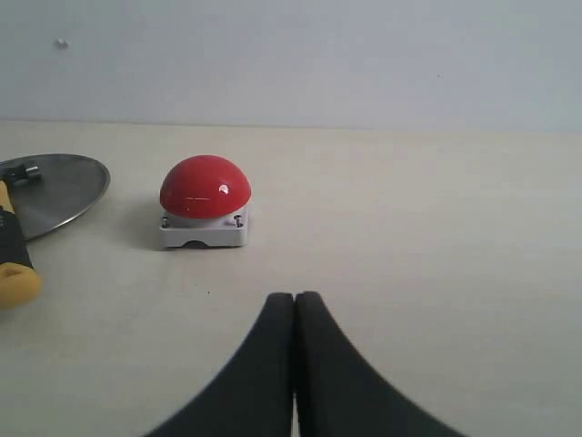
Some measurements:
Camera distance of the red button? (in centimetres) Number only. Not visible? Then just say NOT_FOUND.

40.6

Is the spot at (x=526, y=21) less than 20 cm from the camera? Yes or no?

No

How much is the distance from the plate seen at (x=65, y=188) to the spot at (x=81, y=210)? (in centimetres) Number only. Not visible? Then just say NOT_FOUND.

8.3

